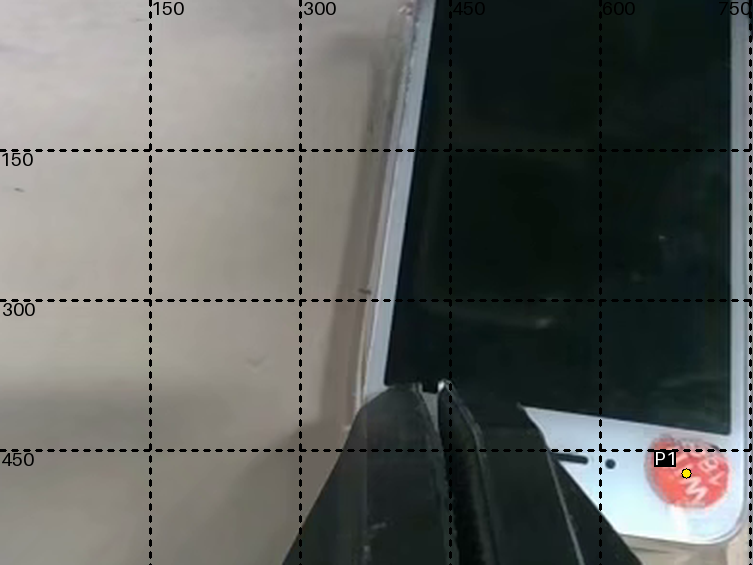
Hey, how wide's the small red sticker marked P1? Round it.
Looks like 1 cm.

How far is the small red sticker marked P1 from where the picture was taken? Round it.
10 cm or so.

